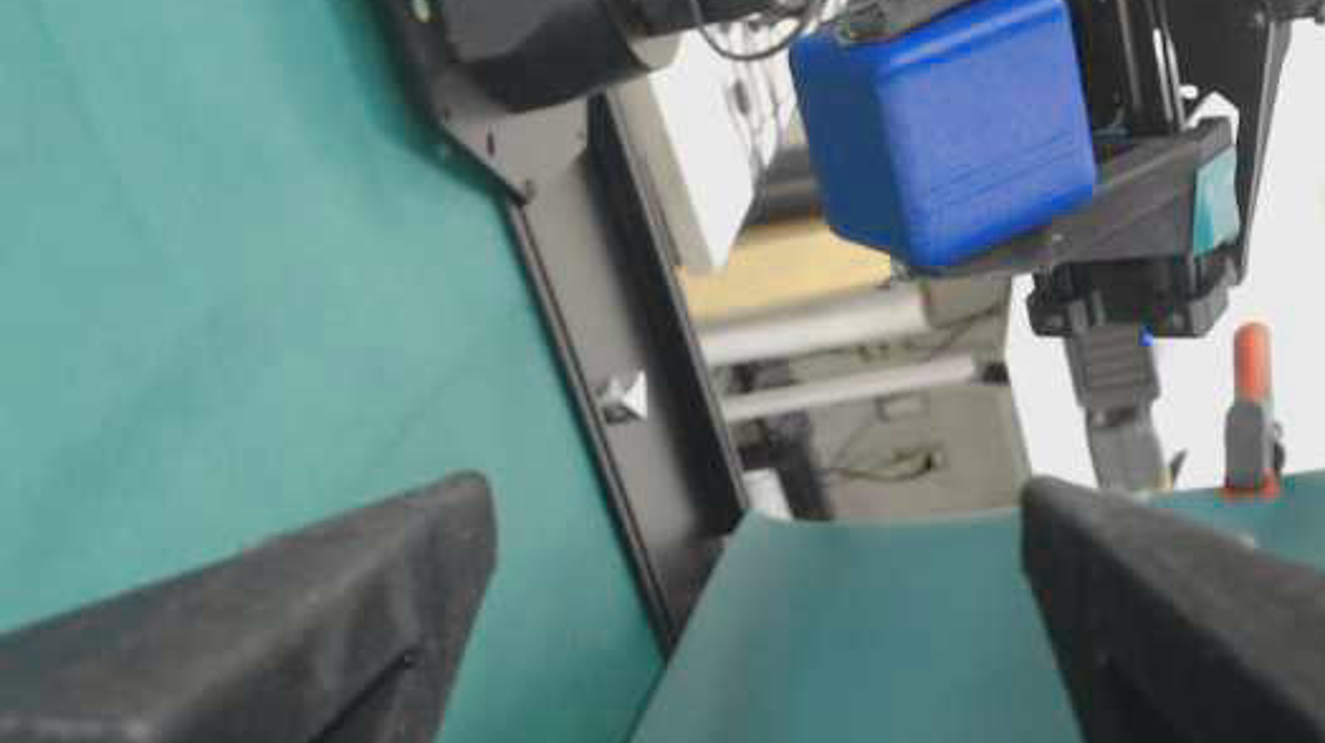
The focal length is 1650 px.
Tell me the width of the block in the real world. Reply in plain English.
To grasp the block, the gripper must open about 52 millimeters.

